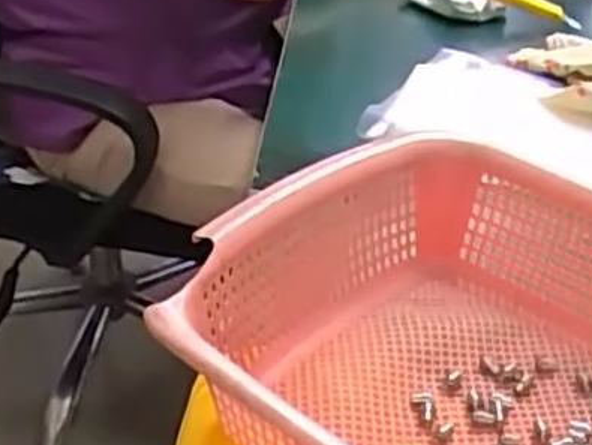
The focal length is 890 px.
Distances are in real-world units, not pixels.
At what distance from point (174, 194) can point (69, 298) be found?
1.730 feet

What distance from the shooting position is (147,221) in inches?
43.47

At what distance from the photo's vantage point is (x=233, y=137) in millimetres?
1059

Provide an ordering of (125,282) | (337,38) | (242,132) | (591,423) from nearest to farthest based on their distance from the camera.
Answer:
(591,423)
(337,38)
(242,132)
(125,282)

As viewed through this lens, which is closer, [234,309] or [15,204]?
[234,309]

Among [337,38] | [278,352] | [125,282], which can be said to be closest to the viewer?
[278,352]

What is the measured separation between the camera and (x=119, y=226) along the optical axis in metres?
1.143

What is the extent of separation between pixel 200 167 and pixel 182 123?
2.31 inches

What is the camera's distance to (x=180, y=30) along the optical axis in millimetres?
1110

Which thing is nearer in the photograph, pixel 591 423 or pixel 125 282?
pixel 591 423

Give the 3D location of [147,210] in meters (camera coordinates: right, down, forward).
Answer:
(-0.173, -0.012, 1.100)

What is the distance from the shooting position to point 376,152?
0.446 meters

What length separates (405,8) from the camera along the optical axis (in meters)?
0.934

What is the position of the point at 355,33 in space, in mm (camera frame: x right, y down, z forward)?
(66, -198, 965)

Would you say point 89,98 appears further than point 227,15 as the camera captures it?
No

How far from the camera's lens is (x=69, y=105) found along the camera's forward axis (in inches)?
39.74

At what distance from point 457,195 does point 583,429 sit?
0.466 feet

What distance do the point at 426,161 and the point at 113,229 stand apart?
75.4 centimetres

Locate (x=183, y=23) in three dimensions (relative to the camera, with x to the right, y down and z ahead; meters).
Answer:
(-0.127, -0.230, 1.100)

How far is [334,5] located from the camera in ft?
3.185

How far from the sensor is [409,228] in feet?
1.549

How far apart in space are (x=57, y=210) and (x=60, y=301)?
1.420 ft

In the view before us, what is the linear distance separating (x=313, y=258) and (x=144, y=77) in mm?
746
